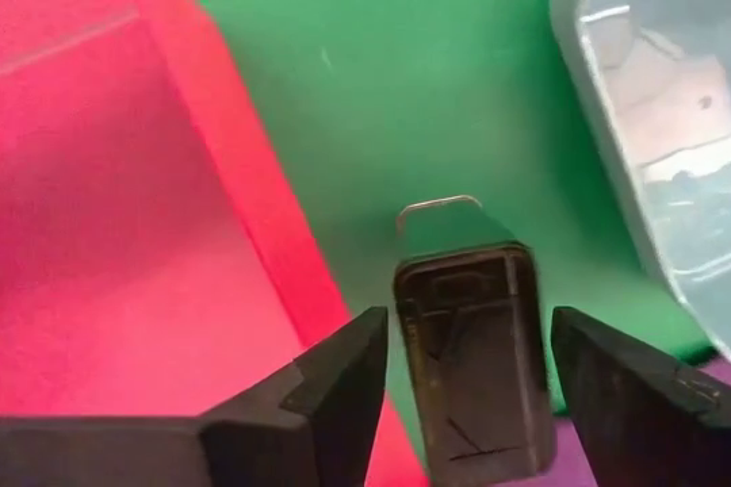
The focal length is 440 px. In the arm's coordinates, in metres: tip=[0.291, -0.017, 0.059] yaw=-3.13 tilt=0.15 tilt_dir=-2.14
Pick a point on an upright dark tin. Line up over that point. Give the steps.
Upright dark tin: at (471, 344)
Going straight down, the gripper lands at: (472, 324)
Gap right in the image ≈ 0.000 m
Gap up in the image ≈ -0.005 m
Image right, in the arm's axes = (cos(yaw), sin(yaw)) = (cos(-3.13), sin(-3.13)) = (-1.000, -0.012)
Image up, in the arm's axes = (-sin(yaw), cos(yaw)) = (0.012, -1.000)
Move = gap right × image right + gap up × image up = 0.000 × (-1.000, -0.012) + (-0.005) × (0.012, -1.000) = (0.000, 0.005) m
Goal = tip + move = (0.291, -0.017) + (0.000, 0.005) = (0.291, -0.012) m
Length of the move = √(0.000² + 0.005²) = 0.005 m
Lined up before moving (within 0.02 m)? 0.005 < 0.02, so yes
